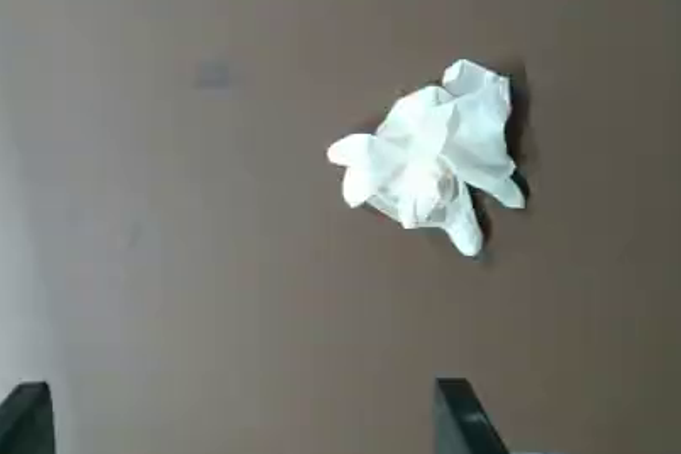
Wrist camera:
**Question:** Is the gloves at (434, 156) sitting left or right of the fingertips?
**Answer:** Right.

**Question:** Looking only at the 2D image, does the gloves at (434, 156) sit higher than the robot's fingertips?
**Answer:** Yes.

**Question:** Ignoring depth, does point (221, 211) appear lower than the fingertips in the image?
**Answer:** No.

